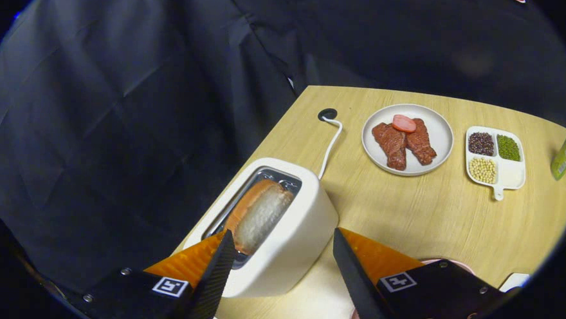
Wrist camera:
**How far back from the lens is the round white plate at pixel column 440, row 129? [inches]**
14.6 inches

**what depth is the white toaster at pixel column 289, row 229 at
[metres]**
0.213 metres

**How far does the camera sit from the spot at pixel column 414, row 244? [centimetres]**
27.2 centimetres

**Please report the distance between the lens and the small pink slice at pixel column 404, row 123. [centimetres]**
40.0 centimetres

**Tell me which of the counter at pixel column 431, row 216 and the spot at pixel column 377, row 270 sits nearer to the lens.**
The spot at pixel column 377, row 270

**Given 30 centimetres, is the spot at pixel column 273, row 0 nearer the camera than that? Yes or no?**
No

